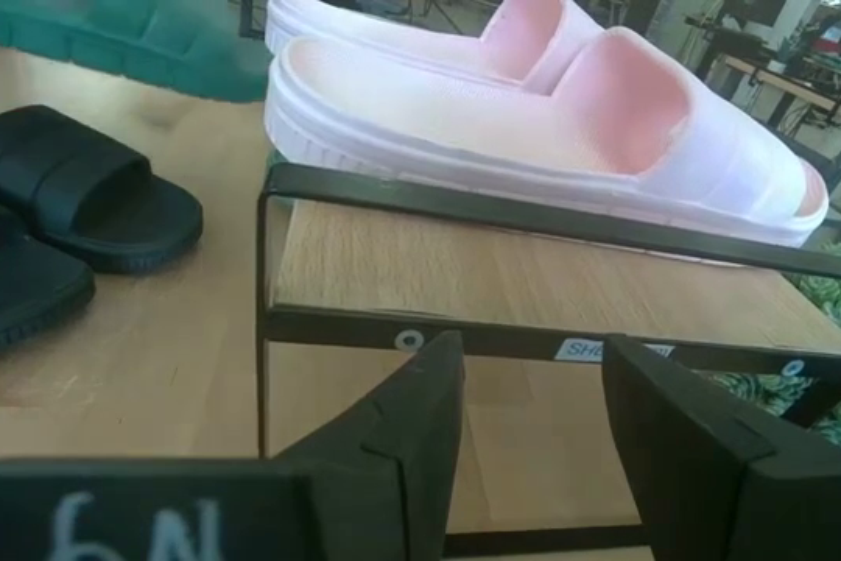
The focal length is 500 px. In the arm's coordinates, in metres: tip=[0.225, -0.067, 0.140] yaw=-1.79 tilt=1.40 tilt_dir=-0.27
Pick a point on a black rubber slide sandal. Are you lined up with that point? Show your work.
Black rubber slide sandal: at (63, 173)
Spot straight below the gripper: below the picture
Offset right in the picture ≈ -0.238 m
Offset up in the picture ≈ 0.202 m
Picture right, in the arm's axes = (cos(yaw), sin(yaw)) = (cos(-1.79), sin(-1.79)) = (-0.217, -0.976)
Picture up, in the arm's axes = (-sin(yaw), cos(yaw)) = (0.976, -0.217)
Move = offset right × picture right + offset up × picture up = -0.238 × (-0.217, -0.976) + 0.202 × (0.976, -0.217) = (0.249, 0.188) m
Goal = tip + move = (0.225, -0.067) + (0.249, 0.188) = (0.474, 0.121) m
Distance to move = √(0.249² + 0.188²) = 0.312 m
Lined up (within 0.02 m)? 0.312 ≥ 0.02, so no
